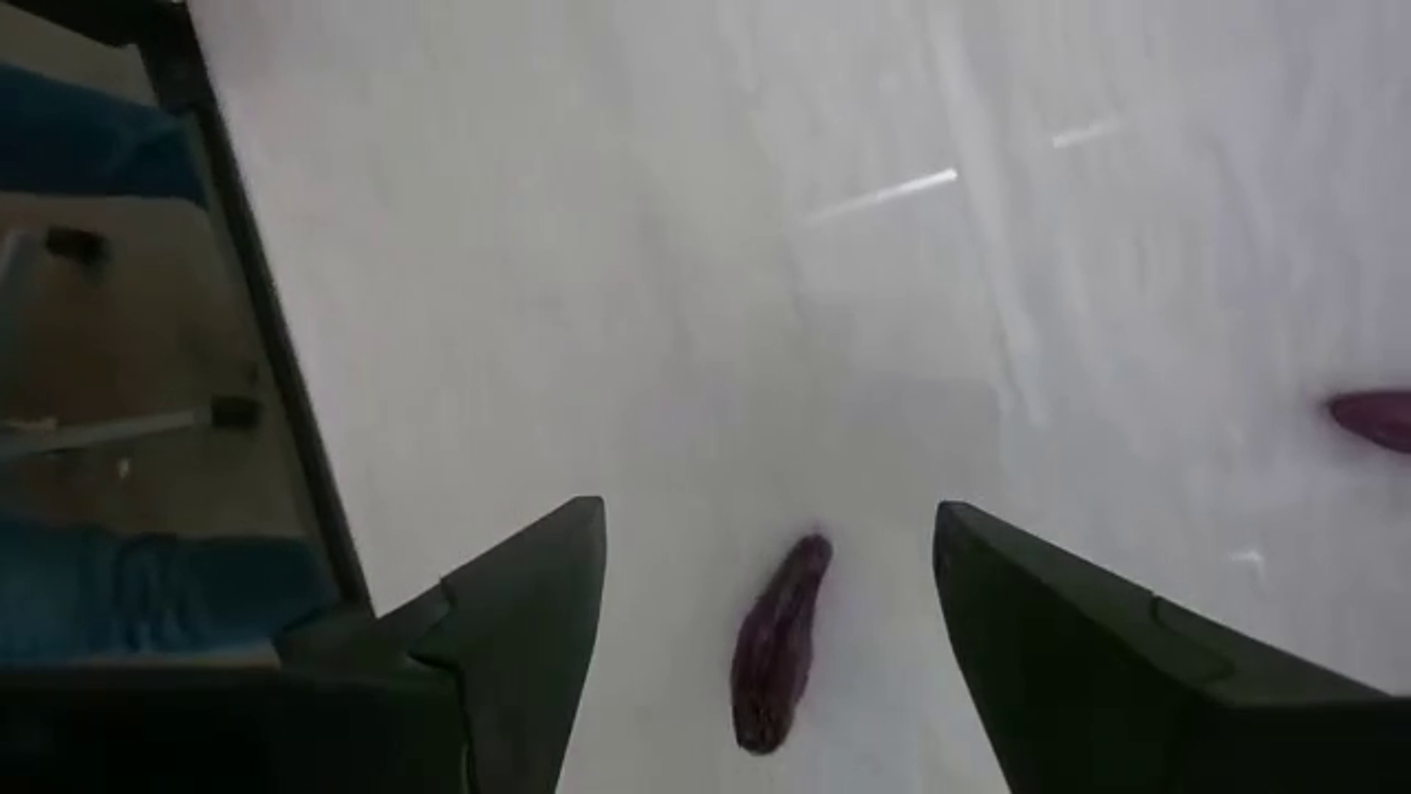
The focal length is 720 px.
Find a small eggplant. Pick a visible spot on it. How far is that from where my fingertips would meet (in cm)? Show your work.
Where the fingertips would meet: at (776, 522), depth: about 10.9 cm
Small eggplant: at (777, 640), depth: about 19.0 cm
Forward = object depth - fingertip depth = 19.0 - 10.9 = 8.1 cm
Right of the fingertips: about 0.8 cm
Down from the fingertips: about 4.5 cm
Total distance = sqrt(forward^2 + right^2 + down^2) = sqrt(8.1^2 + 0.8^2 + 4.5^2) = 9.3 cm
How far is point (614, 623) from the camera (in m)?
0.212
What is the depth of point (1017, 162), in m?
0.187
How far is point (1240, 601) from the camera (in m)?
0.187
